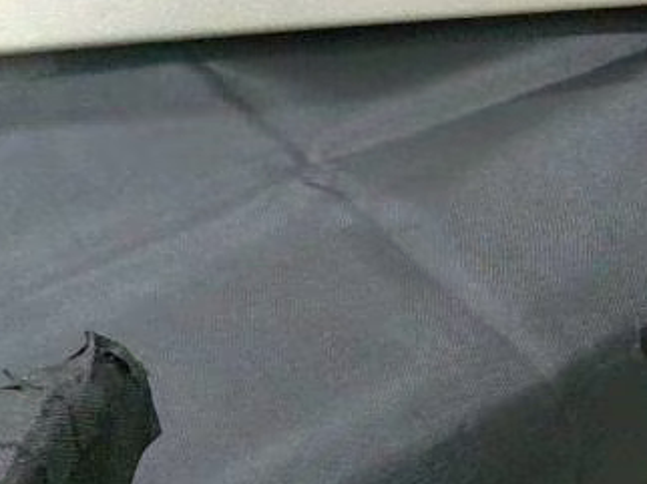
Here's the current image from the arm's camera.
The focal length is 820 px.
Question: Is the camera closer to pixel (x=111, y=456) than to pixel (x=439, y=416)?
Answer: yes

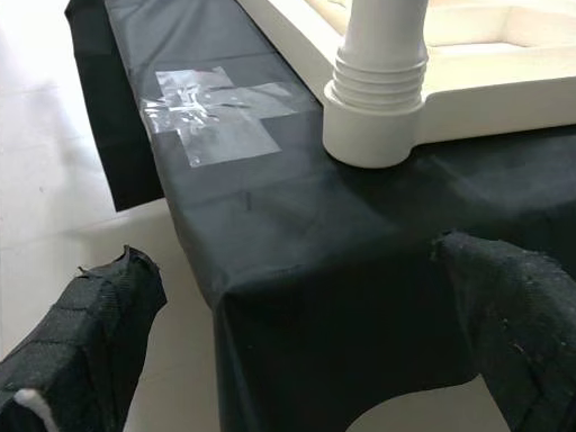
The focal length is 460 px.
Question: Is the camera closer to pixel (x=500, y=24) than to pixel (x=317, y=201)?
Answer: no

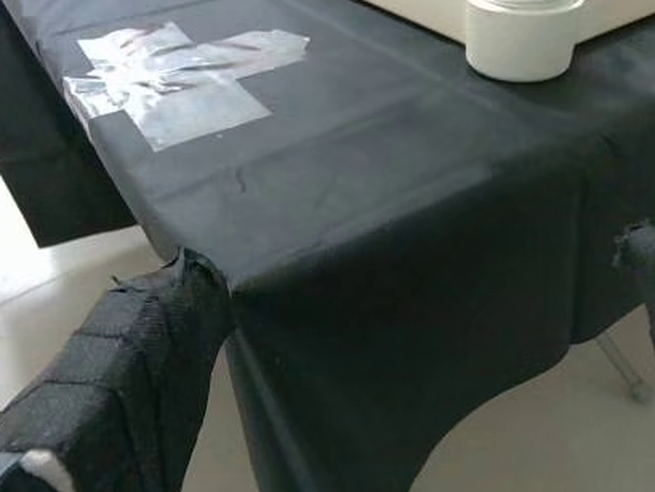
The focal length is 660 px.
Question: Is the camera closer to pixel (x=316, y=77) than to pixel (x=23, y=427)?
Answer: no

